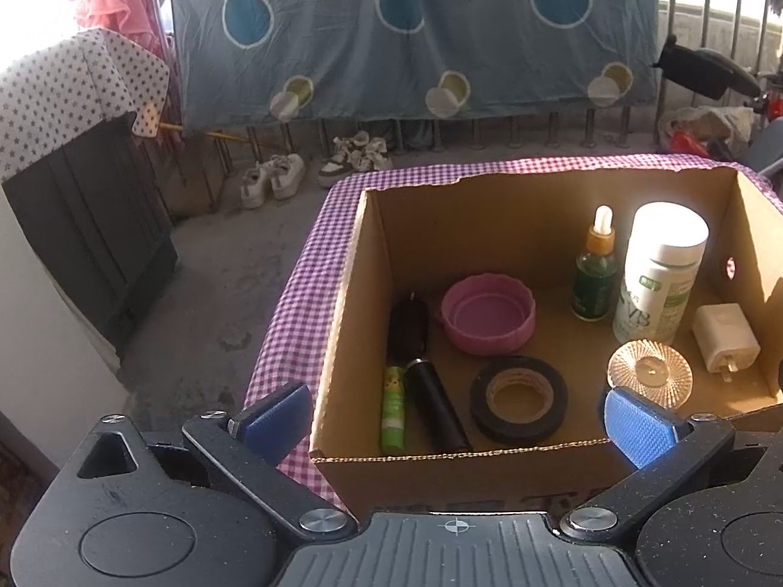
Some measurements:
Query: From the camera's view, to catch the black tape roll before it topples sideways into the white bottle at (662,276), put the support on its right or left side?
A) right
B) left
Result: A
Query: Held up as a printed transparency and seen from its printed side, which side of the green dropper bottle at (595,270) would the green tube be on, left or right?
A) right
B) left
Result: B
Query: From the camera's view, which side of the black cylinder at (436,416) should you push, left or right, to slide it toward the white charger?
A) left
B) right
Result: A
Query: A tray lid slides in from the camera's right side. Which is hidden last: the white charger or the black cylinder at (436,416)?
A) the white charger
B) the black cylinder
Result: B
